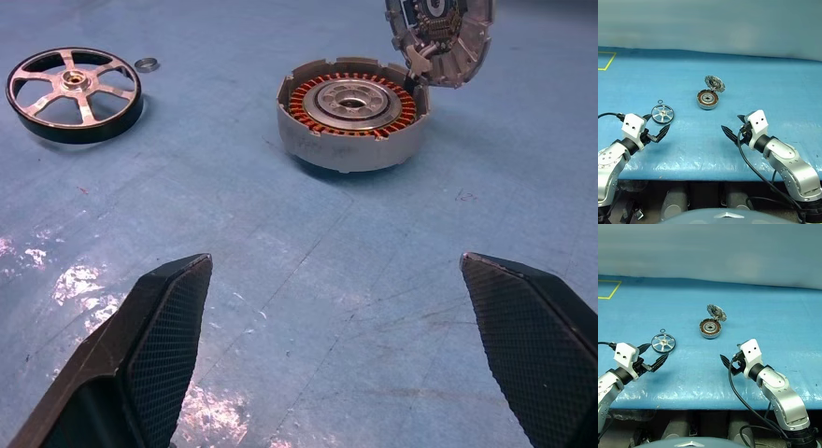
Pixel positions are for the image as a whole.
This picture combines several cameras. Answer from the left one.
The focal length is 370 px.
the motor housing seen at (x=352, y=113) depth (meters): 0.229
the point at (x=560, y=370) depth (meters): 0.066
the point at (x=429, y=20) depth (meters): 0.204
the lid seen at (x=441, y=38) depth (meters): 0.202
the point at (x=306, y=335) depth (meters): 0.170
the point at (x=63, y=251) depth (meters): 0.203
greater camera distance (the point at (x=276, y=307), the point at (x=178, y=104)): point at (x=178, y=104)
